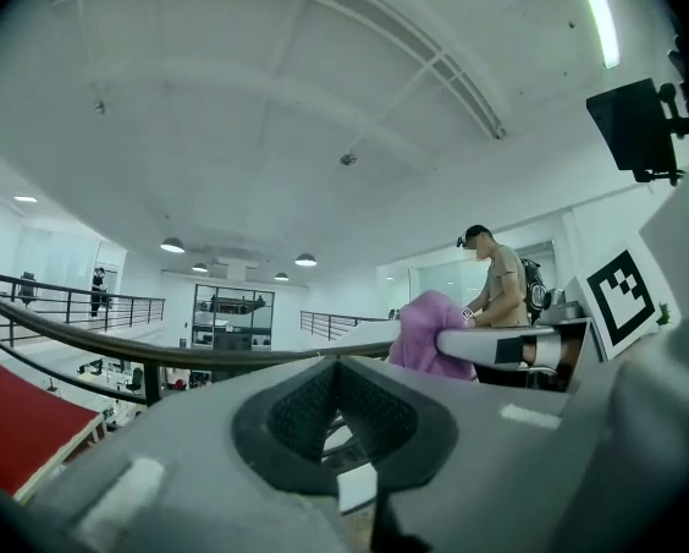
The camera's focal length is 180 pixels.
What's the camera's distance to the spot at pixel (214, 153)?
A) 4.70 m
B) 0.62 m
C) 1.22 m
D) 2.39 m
D)
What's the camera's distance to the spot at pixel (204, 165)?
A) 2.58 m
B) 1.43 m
A)
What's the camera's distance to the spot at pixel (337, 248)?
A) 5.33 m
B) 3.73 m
A)
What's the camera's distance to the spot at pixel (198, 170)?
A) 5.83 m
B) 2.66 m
B)
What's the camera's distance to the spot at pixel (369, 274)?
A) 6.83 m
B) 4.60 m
B)
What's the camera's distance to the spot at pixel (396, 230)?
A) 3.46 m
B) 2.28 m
A)
